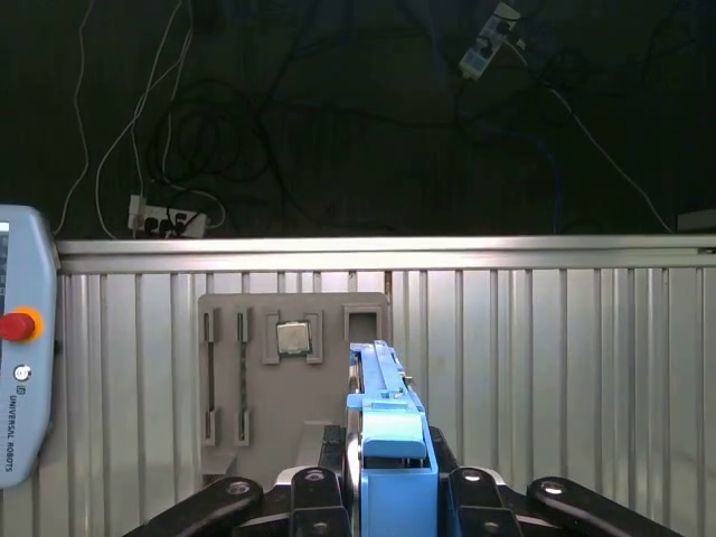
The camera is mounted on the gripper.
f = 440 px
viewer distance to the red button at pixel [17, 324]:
435 mm
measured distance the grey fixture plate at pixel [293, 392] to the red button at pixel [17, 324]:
284 mm
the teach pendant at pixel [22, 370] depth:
453 mm
